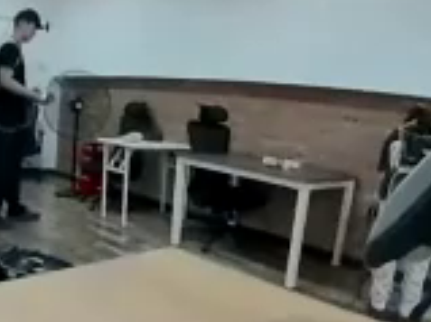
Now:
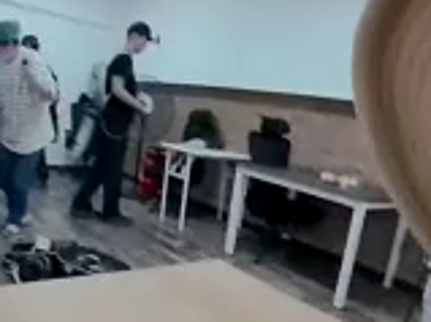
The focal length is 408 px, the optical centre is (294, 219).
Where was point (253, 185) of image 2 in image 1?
[195, 174]
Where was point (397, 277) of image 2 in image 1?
[344, 254]
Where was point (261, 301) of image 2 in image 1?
[218, 289]
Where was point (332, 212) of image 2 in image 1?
[275, 195]
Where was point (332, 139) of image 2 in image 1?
[271, 123]
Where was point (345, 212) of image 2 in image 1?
[290, 194]
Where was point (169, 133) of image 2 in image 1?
[105, 128]
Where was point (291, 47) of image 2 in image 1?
[226, 34]
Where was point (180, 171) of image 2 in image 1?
[119, 166]
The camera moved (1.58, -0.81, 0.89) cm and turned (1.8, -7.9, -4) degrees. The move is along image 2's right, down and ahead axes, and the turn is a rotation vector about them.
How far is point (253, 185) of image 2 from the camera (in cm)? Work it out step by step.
Match in image 1: (195, 174)
Lens distortion: small
Corrected for the turn = (195, 174) rotated by (-1.8, 7.9, 4) degrees = (256, 183)
Parallax in x = 256 - 253 = 3 px, too small to triangulate
Depth ≈ 351.9 cm
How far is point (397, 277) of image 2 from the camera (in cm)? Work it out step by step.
Match in image 1: (344, 254)
Lens distortion: small
Corrected for the turn = (344, 254) rotated by (-1.8, 7.9, 4) degrees = (400, 274)
Parallax in x = 400 - 397 = 3 px, too small to triangulate
Depth ≈ 318.4 cm
